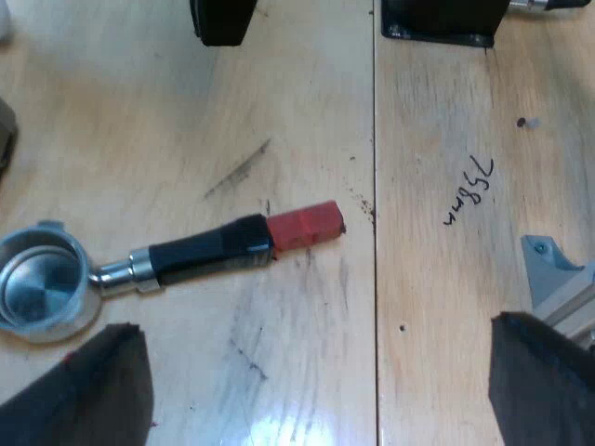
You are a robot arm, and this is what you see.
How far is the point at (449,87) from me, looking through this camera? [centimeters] 44.2 cm
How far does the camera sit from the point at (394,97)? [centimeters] 43.2 cm
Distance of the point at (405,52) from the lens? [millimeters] 455 mm
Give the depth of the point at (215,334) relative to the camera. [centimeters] 32.9 cm
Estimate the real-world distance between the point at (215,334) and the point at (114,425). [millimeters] 230 mm
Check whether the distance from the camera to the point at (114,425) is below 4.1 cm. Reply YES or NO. NO
